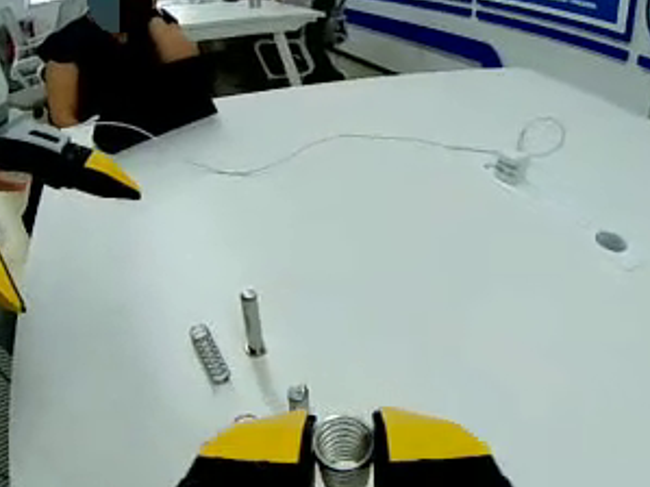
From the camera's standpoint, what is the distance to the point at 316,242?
17.98 inches

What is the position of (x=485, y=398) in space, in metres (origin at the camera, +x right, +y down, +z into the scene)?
(0.110, 0.111, 0.294)

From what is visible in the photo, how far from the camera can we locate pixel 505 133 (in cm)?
71.3

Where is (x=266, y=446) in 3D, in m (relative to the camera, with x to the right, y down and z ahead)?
(-0.012, 0.042, 0.088)

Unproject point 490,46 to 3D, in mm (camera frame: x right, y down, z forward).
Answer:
(1082, -1277, 2665)

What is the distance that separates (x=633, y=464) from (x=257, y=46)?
245.3 centimetres

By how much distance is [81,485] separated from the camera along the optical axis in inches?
9.13

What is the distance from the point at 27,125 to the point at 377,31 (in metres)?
4.09

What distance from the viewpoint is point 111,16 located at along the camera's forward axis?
3.207ft

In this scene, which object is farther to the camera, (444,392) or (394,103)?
(394,103)

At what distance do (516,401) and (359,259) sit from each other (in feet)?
0.66

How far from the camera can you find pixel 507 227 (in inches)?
18.65

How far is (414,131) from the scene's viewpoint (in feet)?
2.34

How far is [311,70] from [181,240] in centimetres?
234.7

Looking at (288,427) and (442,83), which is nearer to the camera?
(288,427)

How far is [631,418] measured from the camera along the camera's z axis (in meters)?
0.26

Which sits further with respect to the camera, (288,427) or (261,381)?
(261,381)

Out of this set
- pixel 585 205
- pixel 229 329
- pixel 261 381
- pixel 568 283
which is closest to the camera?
pixel 261 381

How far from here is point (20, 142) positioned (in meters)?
0.27

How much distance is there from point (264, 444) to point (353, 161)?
1.787 feet

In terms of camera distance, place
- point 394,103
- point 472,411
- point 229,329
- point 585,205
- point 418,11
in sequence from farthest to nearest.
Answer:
point 418,11, point 394,103, point 585,205, point 229,329, point 472,411

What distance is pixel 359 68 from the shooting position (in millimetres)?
4265

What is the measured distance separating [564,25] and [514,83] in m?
1.57
